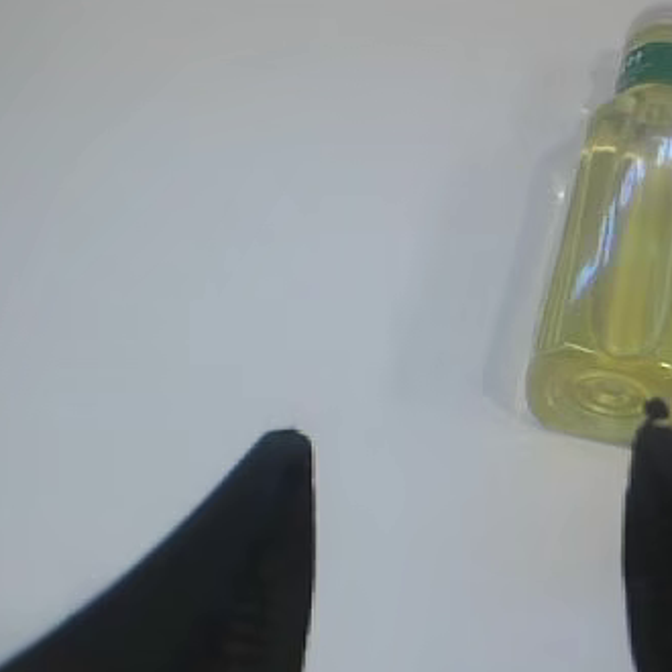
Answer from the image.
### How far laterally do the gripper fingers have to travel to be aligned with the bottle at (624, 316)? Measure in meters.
The lateral offset of the bottle at (624, 316) from the gripper fingertips is 0.057 m to the right.

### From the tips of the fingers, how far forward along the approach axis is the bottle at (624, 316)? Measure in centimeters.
Looking down the gripper's axis, the fingertips are behind the bottle at (624, 316) by 22.1 cm.

